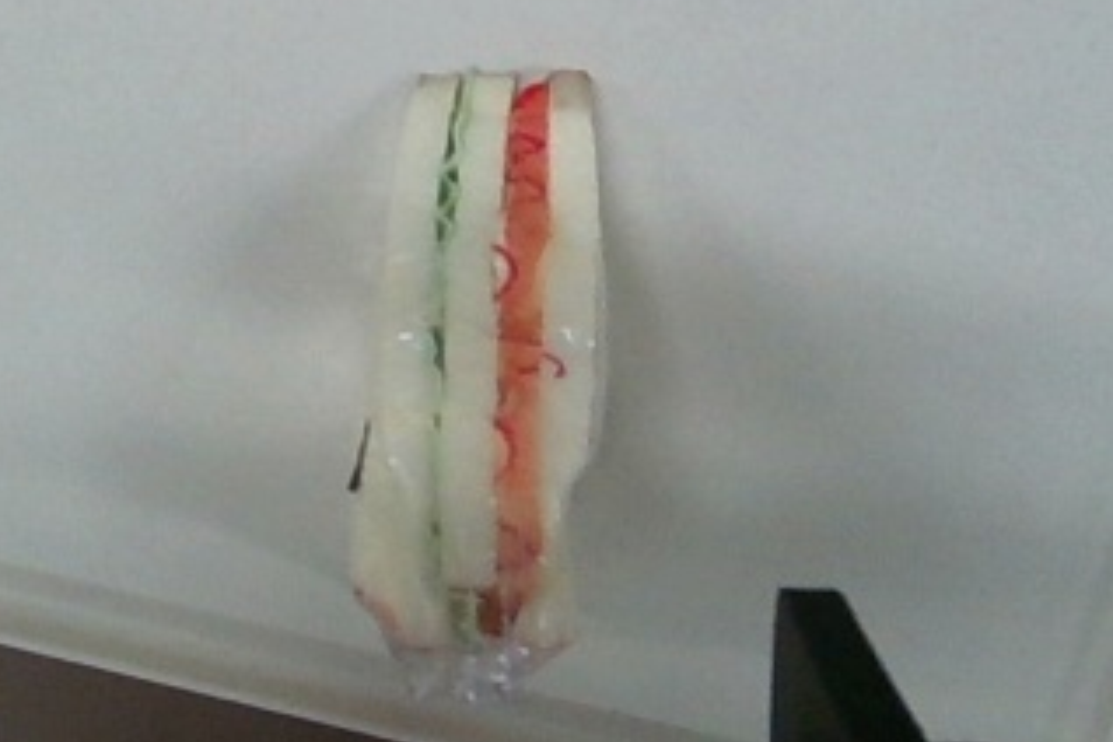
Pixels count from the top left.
the pale white sandwich width (real) (cm):
5
the pale white sandwich major axis length (cm):
15
the cream tray compared to the pale white sandwich, nearer:
pale white sandwich
